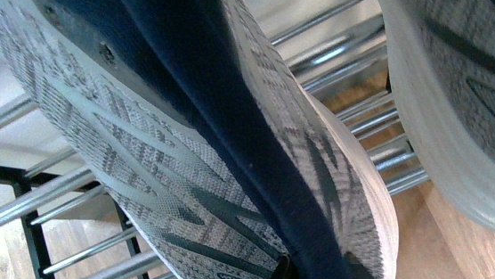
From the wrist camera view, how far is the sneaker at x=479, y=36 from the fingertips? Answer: 3.0 inches
